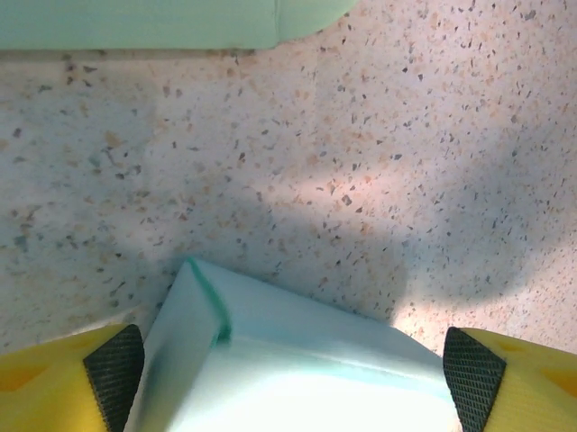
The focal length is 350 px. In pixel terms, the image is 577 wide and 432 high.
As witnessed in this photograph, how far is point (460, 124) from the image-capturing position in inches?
5.93

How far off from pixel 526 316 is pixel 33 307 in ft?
0.85

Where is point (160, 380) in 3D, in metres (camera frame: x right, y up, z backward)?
(-0.032, -0.042, -0.088)

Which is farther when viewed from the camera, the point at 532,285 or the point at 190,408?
the point at 532,285

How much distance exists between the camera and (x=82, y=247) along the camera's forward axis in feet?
0.31

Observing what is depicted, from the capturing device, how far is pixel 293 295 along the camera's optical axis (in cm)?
12.8

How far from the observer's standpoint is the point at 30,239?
3.50 inches

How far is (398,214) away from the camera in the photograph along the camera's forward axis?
0.15 meters

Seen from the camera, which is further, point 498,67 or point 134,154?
point 498,67

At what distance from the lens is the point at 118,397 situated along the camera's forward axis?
0.08 meters

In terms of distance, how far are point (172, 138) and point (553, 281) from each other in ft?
0.82

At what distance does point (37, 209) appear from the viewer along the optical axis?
88mm

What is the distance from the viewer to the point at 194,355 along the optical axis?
0.08 metres

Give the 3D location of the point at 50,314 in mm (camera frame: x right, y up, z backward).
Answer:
(-65, -27, -95)

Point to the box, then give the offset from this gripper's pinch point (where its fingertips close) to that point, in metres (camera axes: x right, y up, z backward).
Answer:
(288,360), offset (-0.001, 0.000, 0.011)

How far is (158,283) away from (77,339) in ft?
0.10

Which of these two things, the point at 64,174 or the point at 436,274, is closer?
the point at 64,174

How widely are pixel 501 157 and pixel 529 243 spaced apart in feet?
0.22
